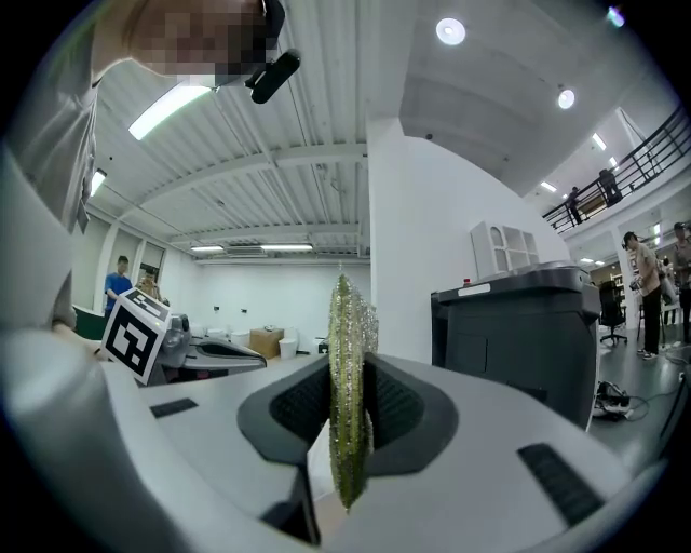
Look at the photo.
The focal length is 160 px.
Question: Estimate the true distance between the spot at pixel (269,185) and the scrubber at (347,367). (Unit: inches) A rough figure will do.
Answer: 101 inches

Question: Which one is more distant from the lens: the spot at pixel (395,207) or the scrubber at (347,367)?
Answer: the spot at pixel (395,207)

Question: How much further from the lens than the spot at pixel (311,140) is the spot at pixel (269,185)? (Unit: inches) A rough figure will do.
Answer: 23 inches

Question: Looking at this photo, what's the depth of the spot at pixel (396,342)? (Unit: inches) A rough figure will do.
Answer: 24 inches

Question: Does the camera see the spot at pixel (340,256) at a greater distance than the spot at pixel (402,234)? (Y/N)
Answer: Y

